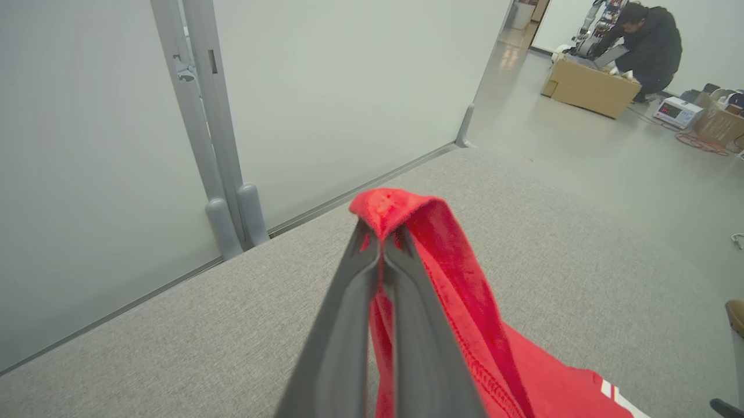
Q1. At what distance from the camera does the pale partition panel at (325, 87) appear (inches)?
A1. 23.3 inches.

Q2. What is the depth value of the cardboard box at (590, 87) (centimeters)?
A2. 213.5 centimeters.

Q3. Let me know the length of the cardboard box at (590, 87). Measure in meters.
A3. 0.609 meters.

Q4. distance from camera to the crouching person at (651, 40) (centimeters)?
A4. 227.2 centimeters.

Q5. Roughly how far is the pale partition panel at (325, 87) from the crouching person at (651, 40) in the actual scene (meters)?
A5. 3.179 meters.

